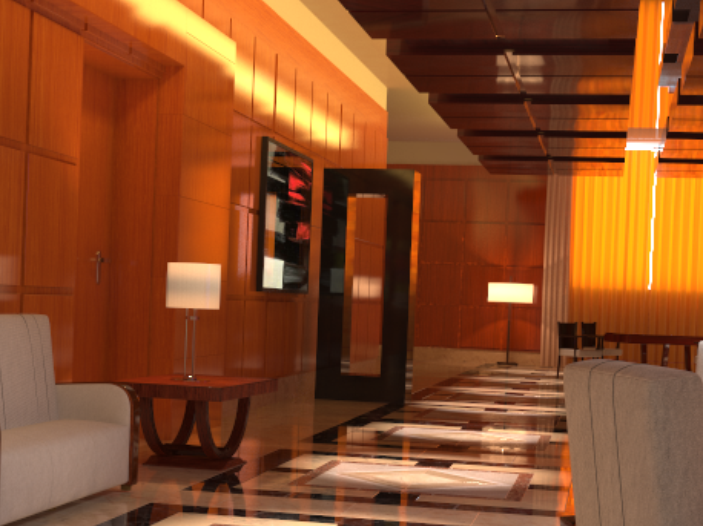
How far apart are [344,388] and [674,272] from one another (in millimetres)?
12229

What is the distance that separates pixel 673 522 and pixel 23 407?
467 centimetres

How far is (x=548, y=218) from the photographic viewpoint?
2558cm

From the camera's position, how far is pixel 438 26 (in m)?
10.9

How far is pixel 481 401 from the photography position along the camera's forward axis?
15.4 metres

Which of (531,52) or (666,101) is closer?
(531,52)

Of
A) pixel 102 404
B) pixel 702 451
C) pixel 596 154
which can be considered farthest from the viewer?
pixel 596 154

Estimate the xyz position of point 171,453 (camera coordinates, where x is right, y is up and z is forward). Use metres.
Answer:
(-1.15, -1.21, 8.57)

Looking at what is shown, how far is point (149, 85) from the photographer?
9980mm

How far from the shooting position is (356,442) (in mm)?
10307

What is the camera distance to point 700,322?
2505 cm

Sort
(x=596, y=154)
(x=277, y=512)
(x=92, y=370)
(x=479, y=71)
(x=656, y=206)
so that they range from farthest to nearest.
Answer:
(x=656, y=206)
(x=596, y=154)
(x=479, y=71)
(x=92, y=370)
(x=277, y=512)

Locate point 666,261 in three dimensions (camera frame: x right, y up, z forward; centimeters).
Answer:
(579, 2, 2520)

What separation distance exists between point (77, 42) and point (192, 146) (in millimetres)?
1969

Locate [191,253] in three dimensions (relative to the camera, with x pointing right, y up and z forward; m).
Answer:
(-1.21, 0.07, 10.23)

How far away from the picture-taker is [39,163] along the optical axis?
7.82m

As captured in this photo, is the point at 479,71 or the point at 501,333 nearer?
the point at 479,71

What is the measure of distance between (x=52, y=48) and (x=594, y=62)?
5805 millimetres

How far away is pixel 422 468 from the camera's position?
8.86m

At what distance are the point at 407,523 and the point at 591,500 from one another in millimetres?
3566

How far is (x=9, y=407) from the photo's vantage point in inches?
261

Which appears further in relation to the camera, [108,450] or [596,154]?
[596,154]

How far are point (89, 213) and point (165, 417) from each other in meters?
1.59
